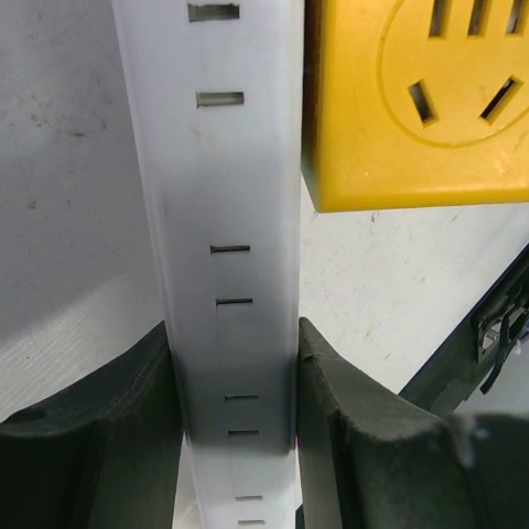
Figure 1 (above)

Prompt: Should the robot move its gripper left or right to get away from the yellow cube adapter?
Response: Left

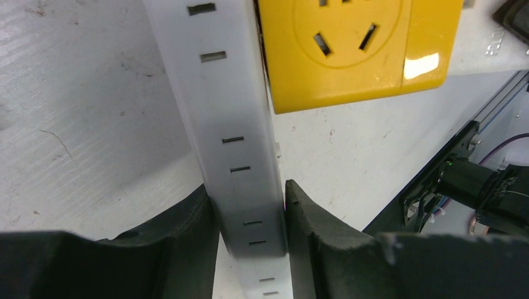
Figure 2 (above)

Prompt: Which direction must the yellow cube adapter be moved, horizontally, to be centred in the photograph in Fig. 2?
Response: Left

